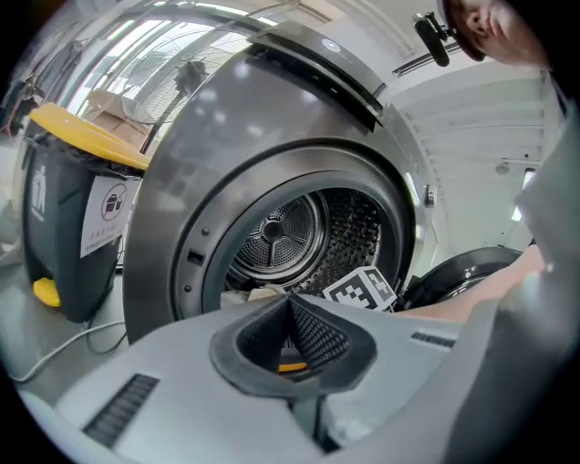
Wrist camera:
Question: Estimate how far from the lens the surface at (186, 305) is. (Unit: centimeters) No need to be exact.
Answer: 13 centimetres.

Question: Estimate how far from the lens the surface at (263, 237) is. (Unit: centimeters) No need to be exact.
Answer: 63 centimetres.

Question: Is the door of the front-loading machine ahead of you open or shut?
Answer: Open

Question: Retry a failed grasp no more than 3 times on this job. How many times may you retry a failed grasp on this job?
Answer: You may retry a failed grasp up to 3 times.

Question: Along the viewing direction, how far away is the surface at (305, 202)? (Unit: centimeters) No need to be exact.
Answer: 66 centimetres.

Question: Let me know the depth of the drum at (290, 236). (Unit: centimeters) No need to be exact.
Answer: 68 centimetres.

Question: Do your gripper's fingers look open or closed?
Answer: Your gripper looks closed, with its fingers meeting at the tips.

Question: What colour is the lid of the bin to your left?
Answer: Yellow

